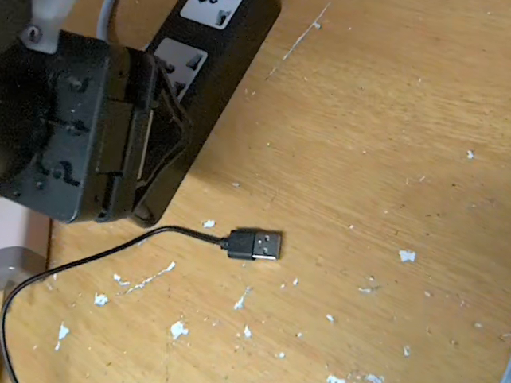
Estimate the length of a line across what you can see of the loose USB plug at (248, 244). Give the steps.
Real span ~ 3.2 cm
Opposite edges: (220, 244), (282, 244)
Span in pixels = 282 - 220 = 62 px
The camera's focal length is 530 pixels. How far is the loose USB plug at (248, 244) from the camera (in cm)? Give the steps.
Distance = focal length * real span / span in pixels = 530 * 3.2 / 62 = 27.4 cm
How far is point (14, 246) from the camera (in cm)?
29.0
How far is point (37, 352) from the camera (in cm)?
28.8
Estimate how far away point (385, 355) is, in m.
0.23
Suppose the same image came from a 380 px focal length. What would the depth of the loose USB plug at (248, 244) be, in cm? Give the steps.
Distance = focal length * real span / span in pixels = 380 * 3.2 / 62 = 19.6 cm
